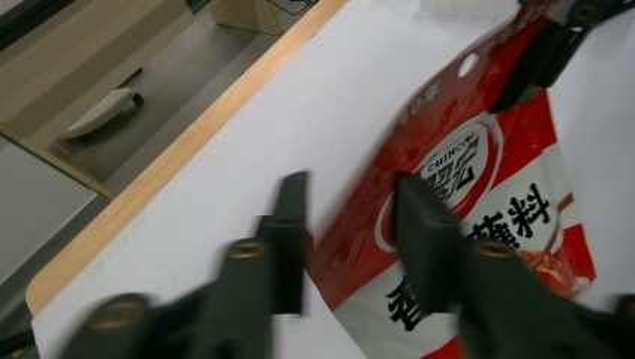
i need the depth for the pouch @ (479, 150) It's 15.4 centimeters away.
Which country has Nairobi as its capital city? Nairobi is the capital city of Kenya.
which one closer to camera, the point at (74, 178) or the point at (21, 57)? The point at (21, 57), it seems.
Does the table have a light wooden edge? Yes, the table has a light wooden edge.
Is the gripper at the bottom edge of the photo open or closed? It is open.
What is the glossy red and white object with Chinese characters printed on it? It is a packet that appears to contain a sauce or seasoning.
